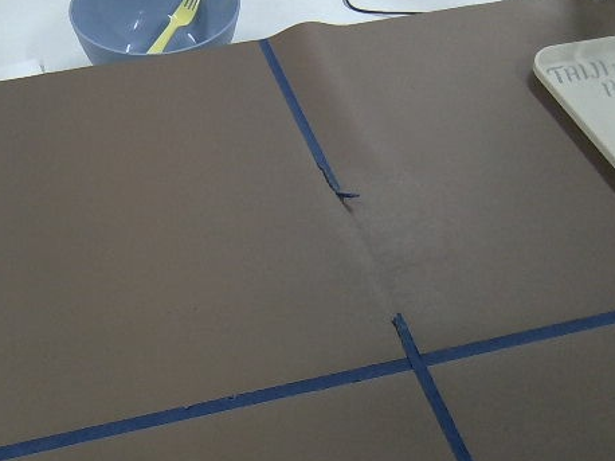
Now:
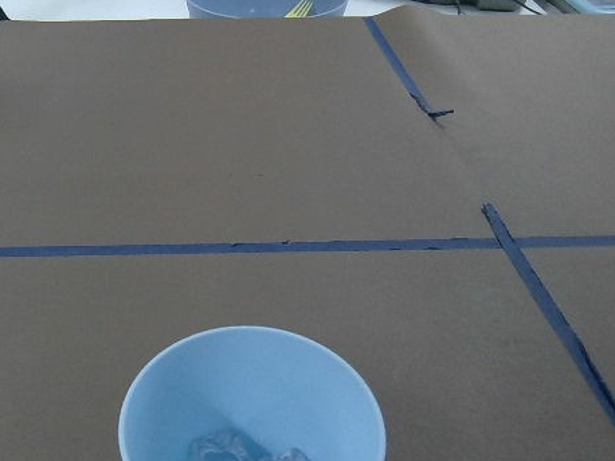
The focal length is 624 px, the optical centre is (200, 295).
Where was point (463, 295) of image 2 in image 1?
[385, 435]
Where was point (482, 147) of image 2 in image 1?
[388, 233]
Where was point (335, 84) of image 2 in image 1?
[245, 157]
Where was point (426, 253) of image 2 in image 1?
[351, 388]
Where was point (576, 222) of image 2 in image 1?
[471, 324]
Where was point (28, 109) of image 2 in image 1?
out of view
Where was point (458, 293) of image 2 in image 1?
[381, 434]
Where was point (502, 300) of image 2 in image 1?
[416, 435]
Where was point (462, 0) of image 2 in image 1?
out of view
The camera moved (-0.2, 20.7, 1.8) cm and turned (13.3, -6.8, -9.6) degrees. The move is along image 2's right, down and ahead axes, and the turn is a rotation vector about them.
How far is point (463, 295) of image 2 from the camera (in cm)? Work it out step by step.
Same point in image 1: (385, 435)
Lens distortion: small
Without the rotation = (385, 435) rotated by (-13.3, 6.8, 9.6) degrees = (447, 650)
Disparity in y = 650 - 295 = 355 px
Pixels from centre = 650 - 295 = 355 px
Depth = (focal length * move down - pixels from centre * move ahead) / disparity = (624 * 20.7 - 355 * 1.8) / 355 = (12916.8 - 639) / 355 = 12277.8 / 355 = 34.6 cm
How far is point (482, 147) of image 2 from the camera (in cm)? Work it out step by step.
Same point in image 1: (388, 233)
Lens distortion: small
Without the rotation = (388, 233) rotated by (-13.3, 6.8, 9.6) degrees = (470, 419)
Disparity in y = 419 - 147 = 272 px
Pixels from centre = 419 - 295 = 124 px
Depth = (focal length * move down - pixels from centre * move ahead) / disparity = (624 * 20.7 - 124 * 1.8) / 272 = (12916.8 - 223.2) / 272 = 12693.6 / 272 = 46.7 cm
